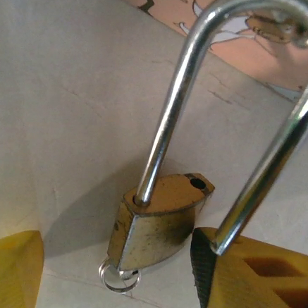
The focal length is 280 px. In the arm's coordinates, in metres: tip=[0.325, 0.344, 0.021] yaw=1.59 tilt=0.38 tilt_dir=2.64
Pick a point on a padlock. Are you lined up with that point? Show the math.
Padlock: pixel (162, 227)
Spot straight below the gripper: (117, 244)
Error right in the image: about 0.011 m
Error up in the image: about 0.011 m
Image right, in the arm's axes = (cos(yaw), sin(yaw)) = (cos(1.59), sin(1.59)) = (-0.019, 1.000)
Image up, in the arm's axes = (-sin(yaw), cos(yaw)) = (-1.000, -0.019)
Move = error right * image right + error up * image up = 0.011 * (-0.019, 1.000) + 0.011 * (-1.000, -0.019) = (-0.011, 0.011) m
Target = tip + move = (0.325, 0.344) + (-0.011, 0.011) = (0.314, 0.355) m
Distance to move = sqrt((-0.011)^2 + 0.011^2) = 0.016 m
Lined up (within 0.02 m)? 0.016 < 0.02, so yes
